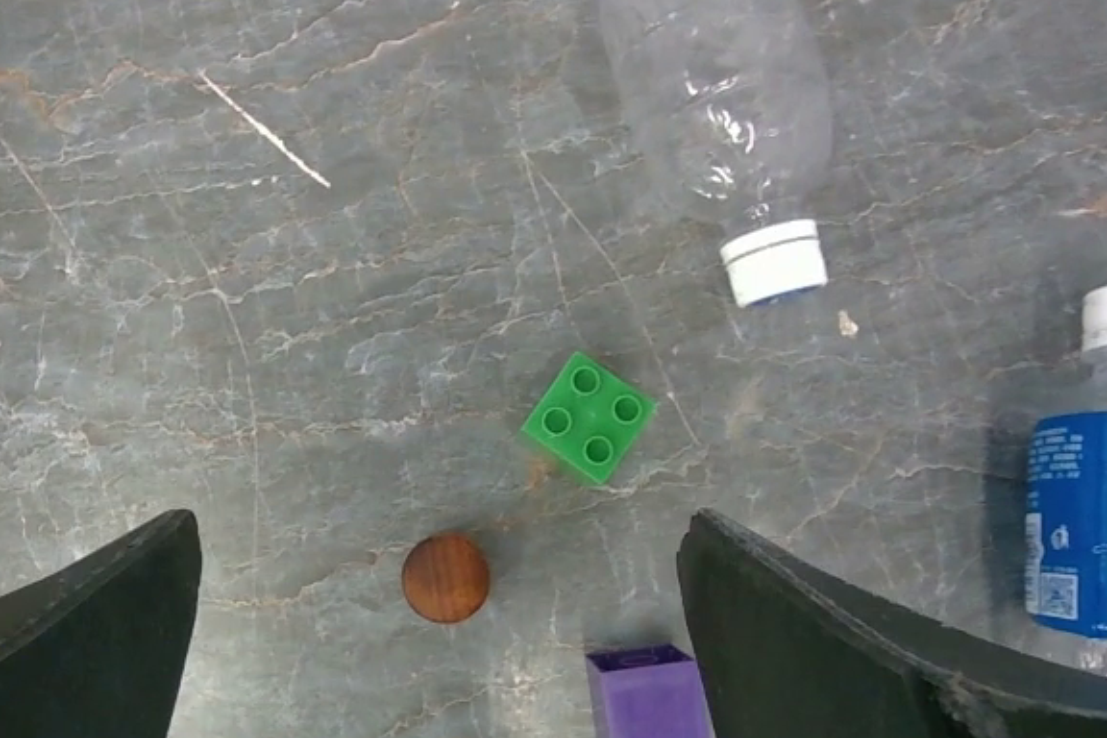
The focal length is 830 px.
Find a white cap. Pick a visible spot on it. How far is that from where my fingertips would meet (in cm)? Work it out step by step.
Where the fingertips would meet: at (438, 525), depth ≈ 15.0 cm
White cap: at (771, 256), depth ≈ 26.8 cm
Ahead = object depth - fingertip depth = 26.8 - 15.0 = 11.8 cm
Right of the fingertips ≈ 10.6 cm
Down from the fingertips ≈ -7.3 cm
Distance = sqrt(ahead^2 + right^2 + down^2) = sqrt(11.8^2 + 10.6^2 + (-7.3)^2) = 17.5 cm
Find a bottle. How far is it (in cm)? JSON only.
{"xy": [704, 25], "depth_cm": 26.7}
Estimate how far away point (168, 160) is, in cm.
31.5
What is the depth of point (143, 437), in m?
0.306
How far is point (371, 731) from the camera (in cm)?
29.5
